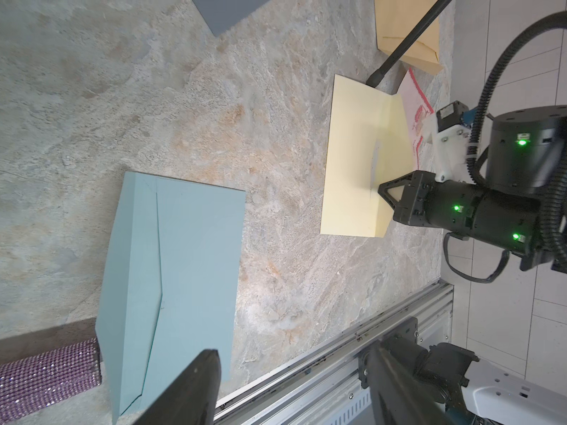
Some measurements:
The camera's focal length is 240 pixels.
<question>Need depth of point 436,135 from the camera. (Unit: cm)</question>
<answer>Close to 32.0 cm.</answer>
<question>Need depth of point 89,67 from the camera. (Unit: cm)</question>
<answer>Close to 20.4 cm.</answer>
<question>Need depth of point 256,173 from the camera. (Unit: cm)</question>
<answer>Close to 29.0 cm.</answer>
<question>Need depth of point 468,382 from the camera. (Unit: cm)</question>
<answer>Close to 32.8 cm.</answer>
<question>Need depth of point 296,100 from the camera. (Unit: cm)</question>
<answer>Close to 31.6 cm.</answer>
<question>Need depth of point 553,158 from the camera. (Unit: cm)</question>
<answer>Close to 18.6 cm.</answer>
